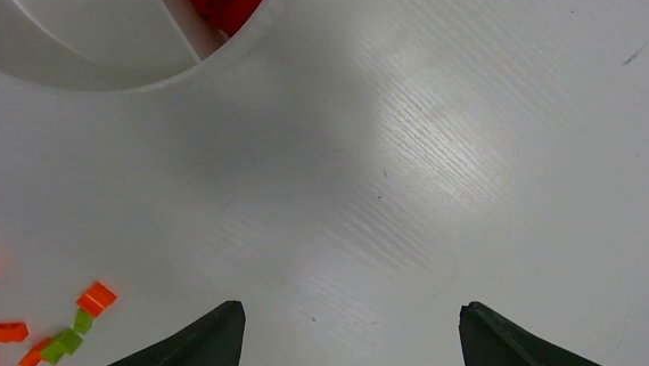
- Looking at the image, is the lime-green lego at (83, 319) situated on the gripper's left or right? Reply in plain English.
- For alignment with the lime-green lego at (83, 319), the direction of travel is left.
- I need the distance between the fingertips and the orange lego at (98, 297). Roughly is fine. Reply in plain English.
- Distance from the fingertips to the orange lego at (98, 297): 21 centimeters.
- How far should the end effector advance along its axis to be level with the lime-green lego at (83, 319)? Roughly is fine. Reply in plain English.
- The fingertips would draw even with the lime-green lego at (83, 319) after a forward move of 7 centimeters.
